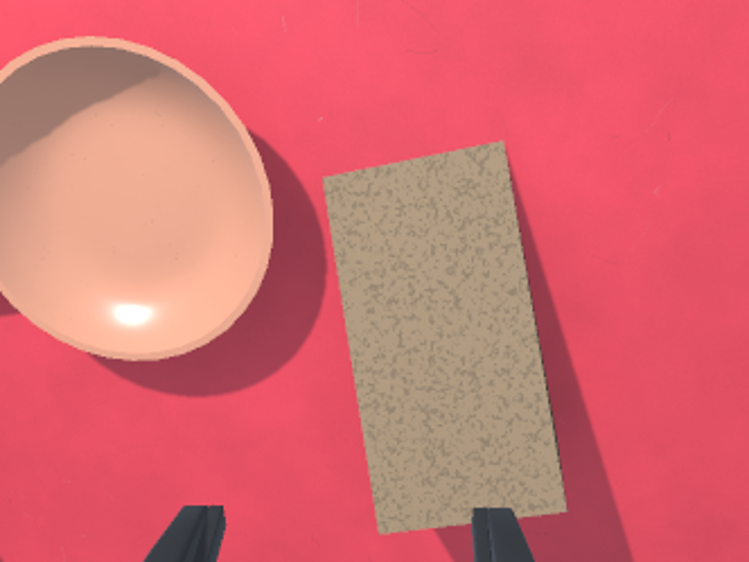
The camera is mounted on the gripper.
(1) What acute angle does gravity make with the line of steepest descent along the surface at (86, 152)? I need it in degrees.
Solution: 90
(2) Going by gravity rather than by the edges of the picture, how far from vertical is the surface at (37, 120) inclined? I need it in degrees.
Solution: 56
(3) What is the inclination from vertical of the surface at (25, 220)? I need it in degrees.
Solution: 56
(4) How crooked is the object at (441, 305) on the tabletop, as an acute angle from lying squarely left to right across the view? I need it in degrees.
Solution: 77
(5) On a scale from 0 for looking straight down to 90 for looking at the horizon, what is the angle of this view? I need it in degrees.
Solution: 20
